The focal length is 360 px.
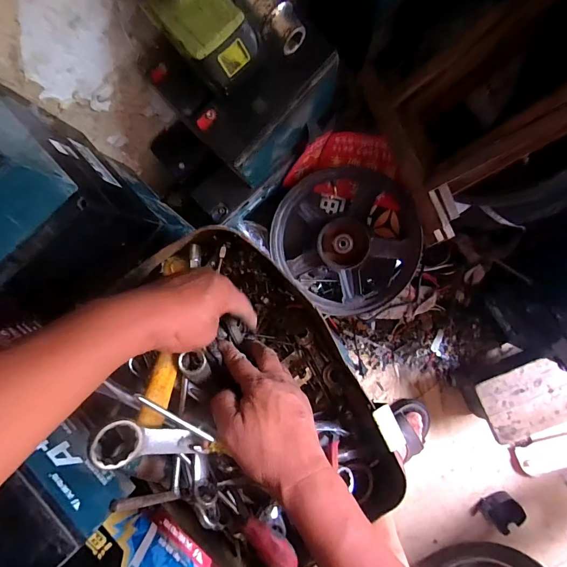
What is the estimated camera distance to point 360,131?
0.616 m

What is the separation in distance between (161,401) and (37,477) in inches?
4.67

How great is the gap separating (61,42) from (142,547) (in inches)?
23.13

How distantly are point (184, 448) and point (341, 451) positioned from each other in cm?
19.8

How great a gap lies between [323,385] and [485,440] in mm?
752

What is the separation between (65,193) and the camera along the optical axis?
0.933 ft

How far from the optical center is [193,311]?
1.056ft

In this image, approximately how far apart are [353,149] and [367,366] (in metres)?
0.583

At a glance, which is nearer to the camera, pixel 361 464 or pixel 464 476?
pixel 361 464

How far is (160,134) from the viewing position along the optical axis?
59.0 centimetres

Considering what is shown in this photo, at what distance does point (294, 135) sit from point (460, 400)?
840mm

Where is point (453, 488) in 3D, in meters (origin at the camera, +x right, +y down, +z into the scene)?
(0.470, 0.565, 0.999)

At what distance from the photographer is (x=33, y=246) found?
30.2cm

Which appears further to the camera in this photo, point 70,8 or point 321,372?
point 321,372

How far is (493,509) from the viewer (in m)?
0.990

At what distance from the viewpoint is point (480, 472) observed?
3.283 feet

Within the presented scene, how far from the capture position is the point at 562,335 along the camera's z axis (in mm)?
641

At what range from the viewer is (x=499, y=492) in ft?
3.278

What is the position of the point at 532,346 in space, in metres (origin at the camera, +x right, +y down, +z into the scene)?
(0.585, 0.147, 0.848)

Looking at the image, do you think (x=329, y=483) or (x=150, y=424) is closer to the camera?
(x=329, y=483)

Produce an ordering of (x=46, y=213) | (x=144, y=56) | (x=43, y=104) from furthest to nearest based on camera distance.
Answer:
(x=144, y=56) → (x=43, y=104) → (x=46, y=213)

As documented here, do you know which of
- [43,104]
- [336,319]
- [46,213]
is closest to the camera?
[46,213]

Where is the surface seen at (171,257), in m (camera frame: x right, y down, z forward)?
(-0.145, -0.033, 0.468)
